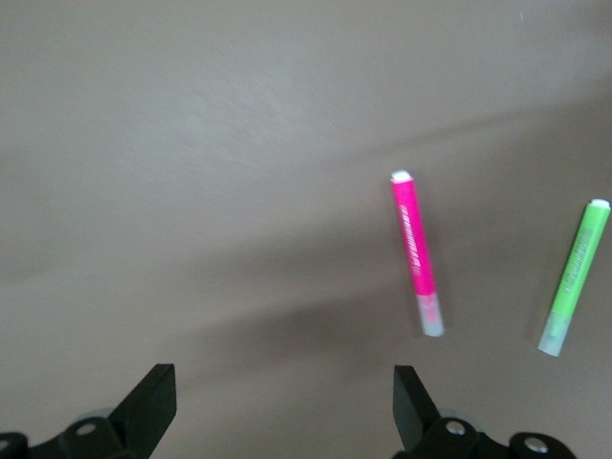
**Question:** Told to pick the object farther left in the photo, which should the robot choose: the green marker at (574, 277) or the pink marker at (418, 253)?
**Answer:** the pink marker

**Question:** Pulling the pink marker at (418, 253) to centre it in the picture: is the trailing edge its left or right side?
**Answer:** right

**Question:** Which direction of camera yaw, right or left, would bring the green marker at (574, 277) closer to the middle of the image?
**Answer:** right

